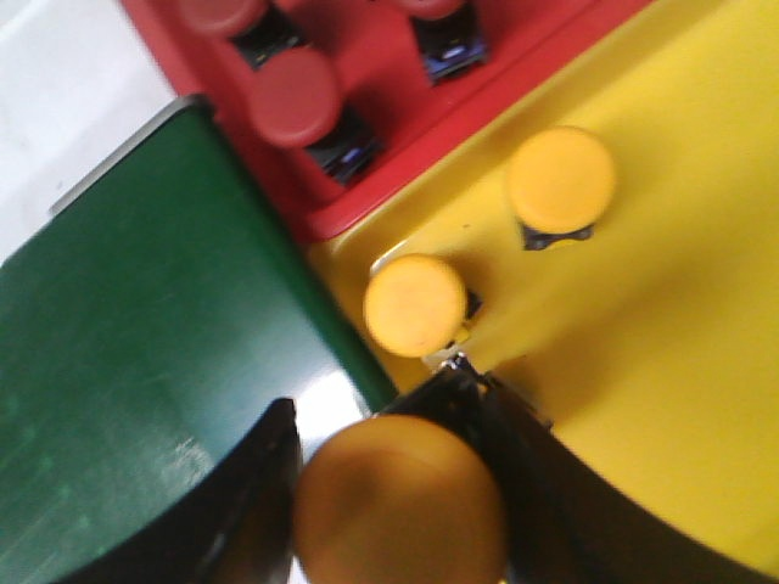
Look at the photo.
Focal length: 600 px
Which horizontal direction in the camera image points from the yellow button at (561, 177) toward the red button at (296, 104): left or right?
left
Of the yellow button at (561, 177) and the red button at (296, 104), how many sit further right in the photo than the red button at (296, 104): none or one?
one
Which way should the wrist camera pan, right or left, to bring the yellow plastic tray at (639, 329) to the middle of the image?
right
